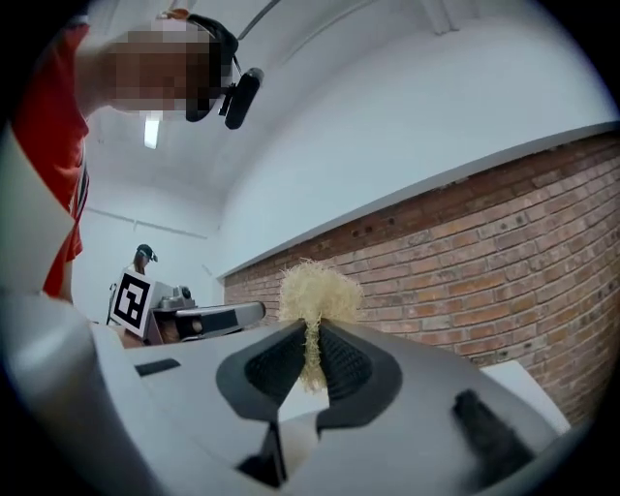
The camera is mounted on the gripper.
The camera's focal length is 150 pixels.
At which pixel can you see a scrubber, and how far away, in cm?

(x=320, y=290), 10 centimeters

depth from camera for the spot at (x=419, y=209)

56 centimeters

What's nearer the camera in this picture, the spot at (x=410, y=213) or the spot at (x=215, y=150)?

the spot at (x=410, y=213)

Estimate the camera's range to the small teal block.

I don't see a small teal block.

